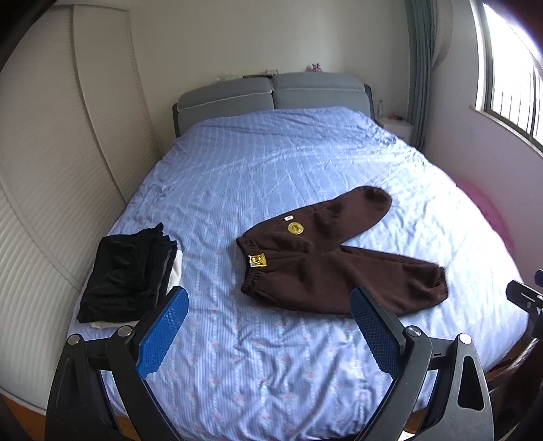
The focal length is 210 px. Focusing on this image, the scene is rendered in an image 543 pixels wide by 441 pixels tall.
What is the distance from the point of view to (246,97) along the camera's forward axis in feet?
5.016

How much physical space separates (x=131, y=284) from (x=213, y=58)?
2095mm

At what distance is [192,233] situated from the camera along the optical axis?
0.651m

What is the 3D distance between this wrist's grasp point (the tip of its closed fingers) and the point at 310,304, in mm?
333

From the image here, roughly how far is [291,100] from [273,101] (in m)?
0.154

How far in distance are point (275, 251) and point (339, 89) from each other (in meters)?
1.756

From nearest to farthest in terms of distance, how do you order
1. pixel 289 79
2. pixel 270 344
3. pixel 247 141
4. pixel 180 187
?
pixel 270 344, pixel 180 187, pixel 247 141, pixel 289 79

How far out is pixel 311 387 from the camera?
0.330 metres

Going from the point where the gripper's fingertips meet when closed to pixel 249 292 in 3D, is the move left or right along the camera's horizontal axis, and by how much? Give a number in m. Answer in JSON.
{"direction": "left", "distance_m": 0.047}

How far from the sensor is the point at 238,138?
4.048 feet

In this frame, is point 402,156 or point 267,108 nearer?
point 402,156

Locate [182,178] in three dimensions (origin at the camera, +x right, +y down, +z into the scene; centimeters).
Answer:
(-44.7, -27.4, 96.9)

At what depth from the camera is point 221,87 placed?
4.935 feet

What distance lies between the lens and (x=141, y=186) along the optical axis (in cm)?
100.1

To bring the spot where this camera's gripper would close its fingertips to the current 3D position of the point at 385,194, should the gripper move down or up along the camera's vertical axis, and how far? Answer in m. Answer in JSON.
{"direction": "up", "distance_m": 0.172}

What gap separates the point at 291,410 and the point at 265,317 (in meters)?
0.223

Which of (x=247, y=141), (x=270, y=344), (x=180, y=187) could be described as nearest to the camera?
(x=270, y=344)

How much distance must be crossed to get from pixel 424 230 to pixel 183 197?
0.938 m

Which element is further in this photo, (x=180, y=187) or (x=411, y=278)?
(x=180, y=187)

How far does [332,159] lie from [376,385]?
2.988 ft

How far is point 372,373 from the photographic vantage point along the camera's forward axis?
32.4 centimetres

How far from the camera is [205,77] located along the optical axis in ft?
5.165

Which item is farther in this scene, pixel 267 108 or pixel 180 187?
pixel 267 108

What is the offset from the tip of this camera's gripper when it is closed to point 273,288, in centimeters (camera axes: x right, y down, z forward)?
(0.6, 9.0, 32.2)

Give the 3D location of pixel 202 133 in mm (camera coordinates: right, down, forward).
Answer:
(-504, -737, 1378)

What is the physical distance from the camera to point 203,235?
0.641m

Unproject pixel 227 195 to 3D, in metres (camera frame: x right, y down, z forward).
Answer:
(-0.165, -0.143, 0.788)
